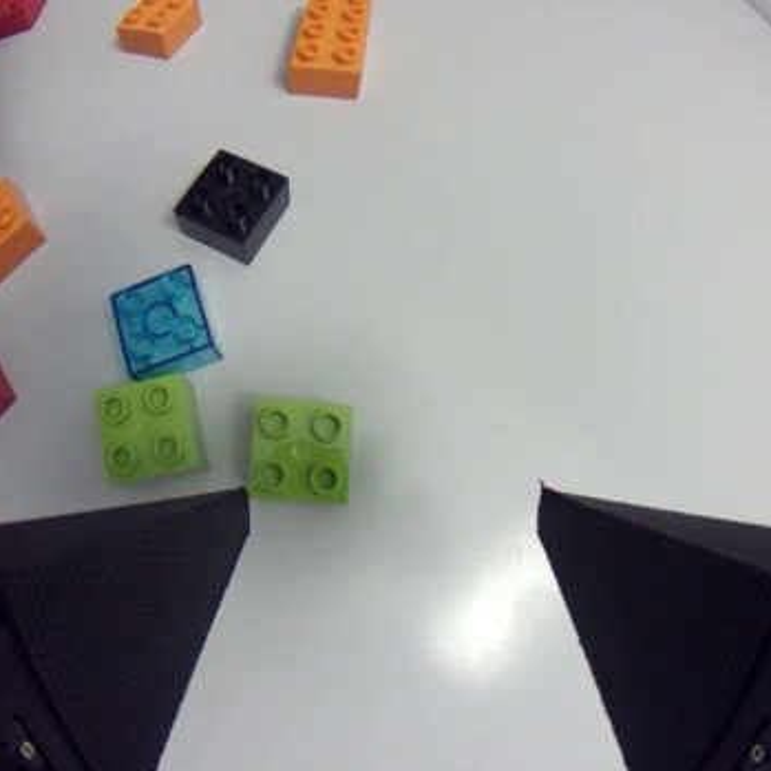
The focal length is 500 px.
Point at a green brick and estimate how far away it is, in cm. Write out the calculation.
Pixel: (299, 467)
Endpoints: (253, 447), (350, 454)
Size in the image = sqrt((350 - 253)^2 + (454 - 447)^2) = 97 px
True size ≈ 3.0 cm
Distance = focal length * true size / size in the image = 500 * 3.0 / 97 = 15.5 cm
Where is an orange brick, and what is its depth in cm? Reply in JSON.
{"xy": [328, 54], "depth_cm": 18.5}
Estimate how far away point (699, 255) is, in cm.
22.1
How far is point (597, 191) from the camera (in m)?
0.216
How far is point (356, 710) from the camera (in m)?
0.153
